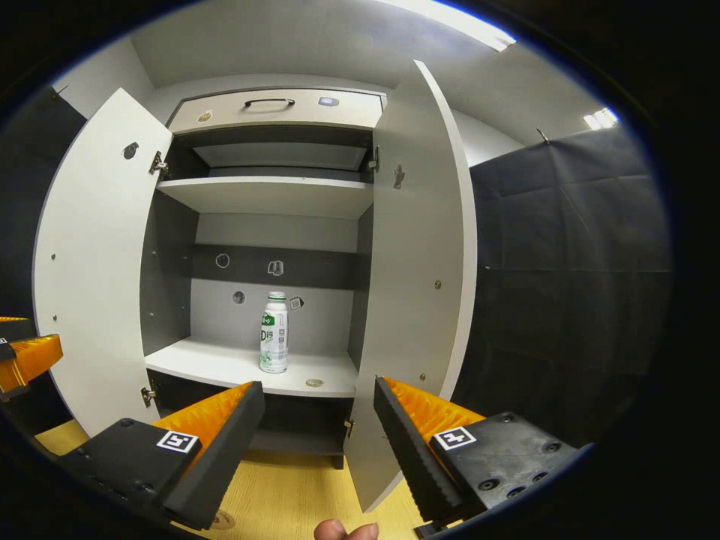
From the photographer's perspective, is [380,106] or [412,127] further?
[380,106]

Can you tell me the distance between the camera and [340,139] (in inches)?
19.34

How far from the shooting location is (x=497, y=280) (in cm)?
94.8

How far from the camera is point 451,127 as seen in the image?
18.6 cm

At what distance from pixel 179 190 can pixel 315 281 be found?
0.471 meters

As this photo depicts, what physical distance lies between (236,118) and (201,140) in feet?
0.412

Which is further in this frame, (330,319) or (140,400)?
(330,319)

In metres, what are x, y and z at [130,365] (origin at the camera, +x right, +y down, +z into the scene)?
(-0.449, 0.224, 0.274)

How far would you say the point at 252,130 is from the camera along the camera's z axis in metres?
0.420

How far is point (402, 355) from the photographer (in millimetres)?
263

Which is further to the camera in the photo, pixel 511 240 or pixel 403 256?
pixel 511 240

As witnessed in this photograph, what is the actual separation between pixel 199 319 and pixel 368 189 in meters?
0.652

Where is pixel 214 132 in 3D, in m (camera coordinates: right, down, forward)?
(-0.312, -0.371, 0.391)

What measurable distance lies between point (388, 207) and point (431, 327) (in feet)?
0.745

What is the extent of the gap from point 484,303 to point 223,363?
3.434 ft

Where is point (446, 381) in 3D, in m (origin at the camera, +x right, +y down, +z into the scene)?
(0.077, 0.103, 0.172)

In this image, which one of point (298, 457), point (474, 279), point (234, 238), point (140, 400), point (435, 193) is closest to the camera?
point (474, 279)

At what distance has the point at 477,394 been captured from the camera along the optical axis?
2.890ft

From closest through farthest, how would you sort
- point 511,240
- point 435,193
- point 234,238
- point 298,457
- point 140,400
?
point 435,193, point 140,400, point 298,457, point 234,238, point 511,240

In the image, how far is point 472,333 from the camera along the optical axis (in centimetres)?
101.6

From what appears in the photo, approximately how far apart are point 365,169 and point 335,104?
0.690ft

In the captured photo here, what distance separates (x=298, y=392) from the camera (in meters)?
0.401

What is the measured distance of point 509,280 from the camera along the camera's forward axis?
888 mm
